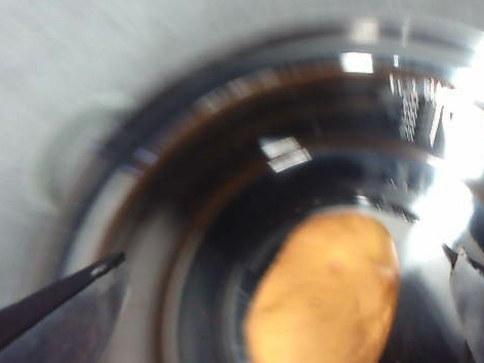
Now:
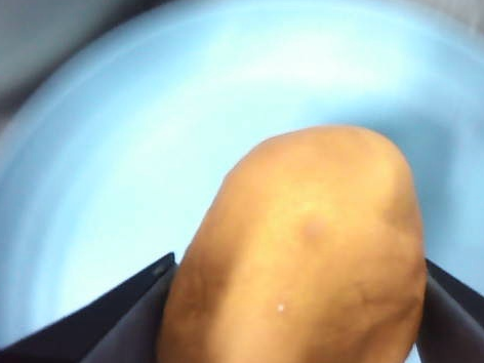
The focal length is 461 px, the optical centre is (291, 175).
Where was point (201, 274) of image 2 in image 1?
moved
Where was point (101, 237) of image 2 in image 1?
out of view
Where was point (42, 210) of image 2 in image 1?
out of view
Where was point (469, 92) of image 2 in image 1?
out of view
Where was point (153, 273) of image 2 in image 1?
on the gripper
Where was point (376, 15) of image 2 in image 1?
out of view
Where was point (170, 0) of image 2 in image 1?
out of view
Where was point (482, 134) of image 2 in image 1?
out of view
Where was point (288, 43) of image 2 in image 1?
out of view
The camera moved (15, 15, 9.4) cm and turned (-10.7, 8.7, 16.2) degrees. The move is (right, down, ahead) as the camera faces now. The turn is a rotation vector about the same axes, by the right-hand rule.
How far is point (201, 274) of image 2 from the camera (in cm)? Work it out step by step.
In image 1: it moved, so can't triangulate
Depth ≈ 9.5 cm
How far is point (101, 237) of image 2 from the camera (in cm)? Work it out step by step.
In image 1: out of view, so can't triangulate
Depth ≈ 16.5 cm
